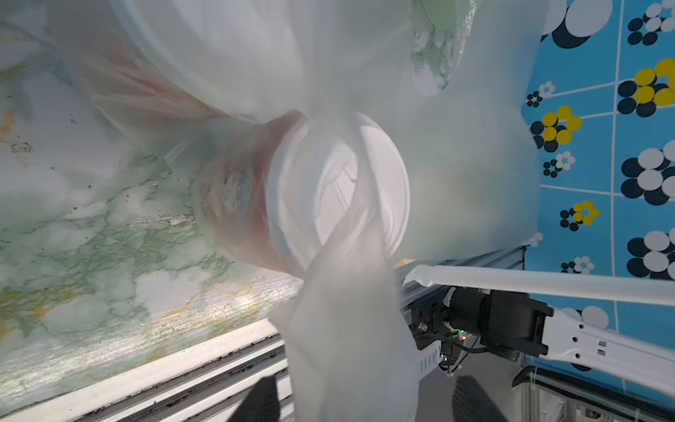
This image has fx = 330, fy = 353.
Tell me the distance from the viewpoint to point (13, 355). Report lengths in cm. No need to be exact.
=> 23 centimeters
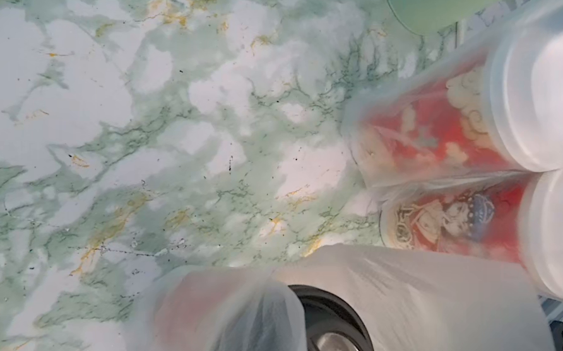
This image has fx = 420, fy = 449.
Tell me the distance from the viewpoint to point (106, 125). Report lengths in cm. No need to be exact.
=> 31 centimeters
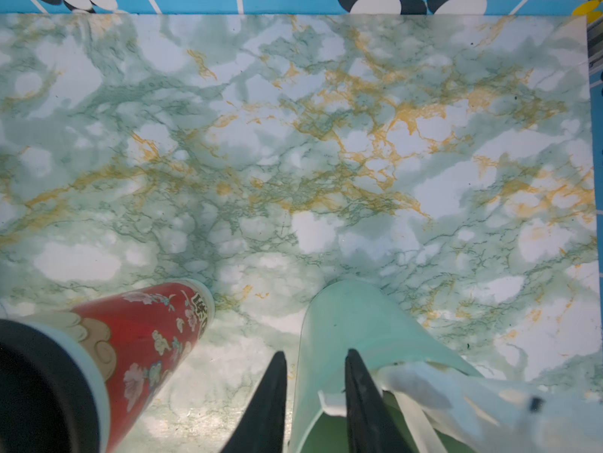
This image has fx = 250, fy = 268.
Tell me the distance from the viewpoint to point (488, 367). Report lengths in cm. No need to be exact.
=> 26 centimeters
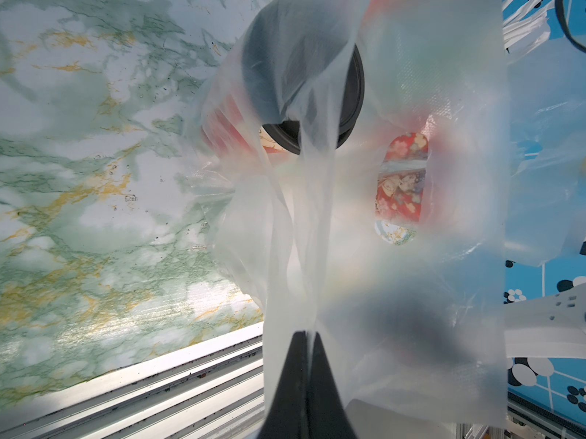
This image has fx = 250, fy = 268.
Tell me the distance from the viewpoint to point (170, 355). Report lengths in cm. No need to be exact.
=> 28 centimeters
